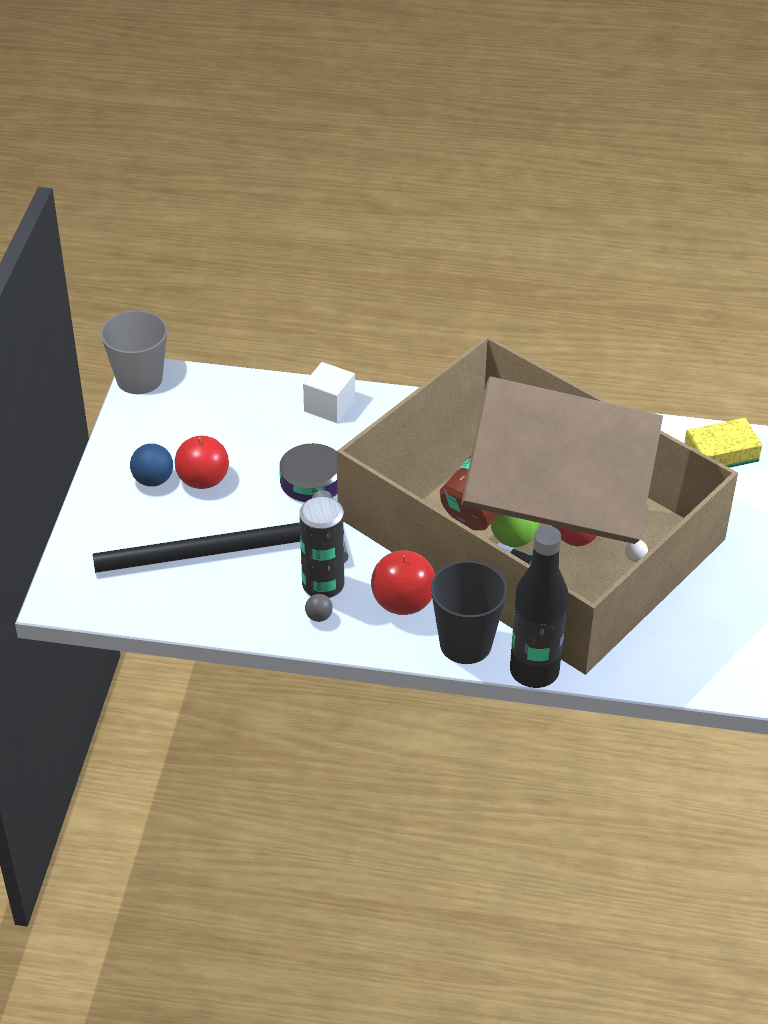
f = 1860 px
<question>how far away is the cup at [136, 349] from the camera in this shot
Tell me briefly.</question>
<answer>Looking through the camera, the cup at [136, 349] is about 261 cm away.</answer>
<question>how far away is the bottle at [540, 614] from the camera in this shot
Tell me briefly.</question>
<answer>Looking through the camera, the bottle at [540, 614] is about 213 cm away.</answer>
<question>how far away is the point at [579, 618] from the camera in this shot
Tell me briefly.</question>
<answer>Looking through the camera, the point at [579, 618] is about 218 cm away.</answer>
